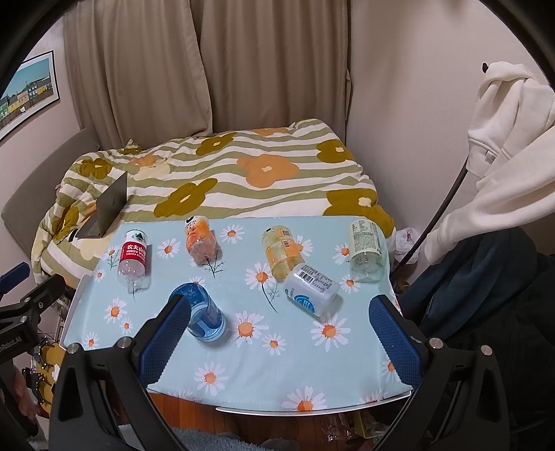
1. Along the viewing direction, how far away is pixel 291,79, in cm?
121.4 cm
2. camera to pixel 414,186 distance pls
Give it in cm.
73.9 cm
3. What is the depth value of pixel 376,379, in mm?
248 mm
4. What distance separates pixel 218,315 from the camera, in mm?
306 mm
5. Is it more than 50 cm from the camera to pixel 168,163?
yes
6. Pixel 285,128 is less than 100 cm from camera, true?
no
